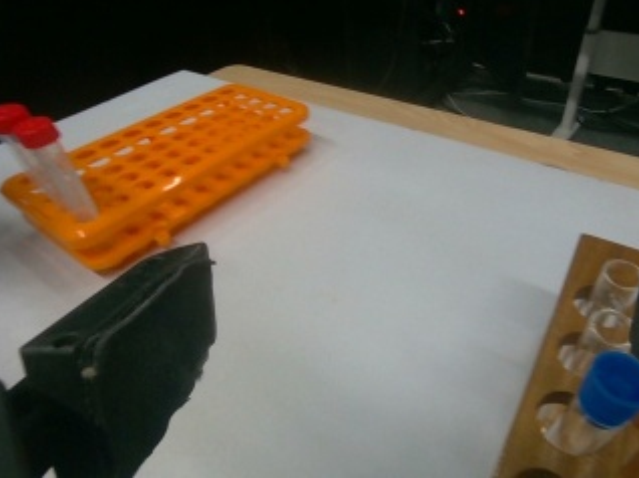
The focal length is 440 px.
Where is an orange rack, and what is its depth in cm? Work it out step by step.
Pixel: (159, 169)
Edge pixels: (42, 231), (305, 116)
Span in pixels = √((305 - 42)² + (231 - 116)²) = 287 px
True span ≈ 23.5 cm
Distance = focal length × true span / span in pixels = 440 × 23.5 / 287 = 36.0 cm
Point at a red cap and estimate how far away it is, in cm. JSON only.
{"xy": [3, 115], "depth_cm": 25.7}
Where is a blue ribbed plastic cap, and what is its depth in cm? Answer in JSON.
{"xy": [617, 390], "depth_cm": 11.6}
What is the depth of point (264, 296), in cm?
30.9
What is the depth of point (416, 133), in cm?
48.0
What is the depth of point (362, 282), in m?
0.32
